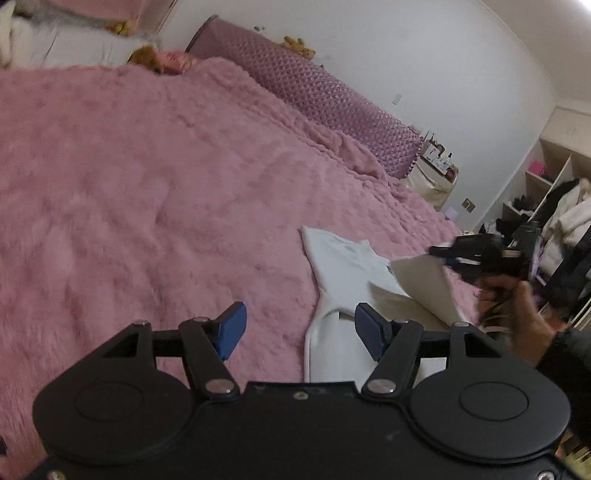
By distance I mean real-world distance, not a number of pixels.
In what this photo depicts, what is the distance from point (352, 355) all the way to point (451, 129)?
101.92 inches

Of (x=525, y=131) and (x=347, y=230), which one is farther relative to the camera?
(x=525, y=131)

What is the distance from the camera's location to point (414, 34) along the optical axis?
1797mm

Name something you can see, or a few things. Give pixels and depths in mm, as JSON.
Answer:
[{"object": "fluffy pink blanket", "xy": [148, 177], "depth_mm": 402}]

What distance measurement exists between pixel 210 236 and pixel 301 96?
5.322 ft

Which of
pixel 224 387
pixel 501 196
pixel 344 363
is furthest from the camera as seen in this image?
pixel 501 196

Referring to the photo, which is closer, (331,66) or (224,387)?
(224,387)

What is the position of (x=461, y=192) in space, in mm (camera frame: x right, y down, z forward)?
(1605, -471, 2464)

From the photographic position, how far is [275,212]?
56.1cm

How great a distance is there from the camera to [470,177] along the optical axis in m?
2.386

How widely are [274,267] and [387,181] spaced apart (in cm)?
136.2

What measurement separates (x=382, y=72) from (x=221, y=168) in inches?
83.13

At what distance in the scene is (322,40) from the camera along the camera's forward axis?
1.866 meters

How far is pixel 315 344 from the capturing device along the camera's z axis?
1.070 ft

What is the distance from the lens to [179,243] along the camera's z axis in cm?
33.6

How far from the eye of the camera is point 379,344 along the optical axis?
0.095m

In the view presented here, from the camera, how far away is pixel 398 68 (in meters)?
1.979

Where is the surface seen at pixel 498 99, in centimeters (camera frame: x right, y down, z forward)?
(198.0, -141.9, 201.1)
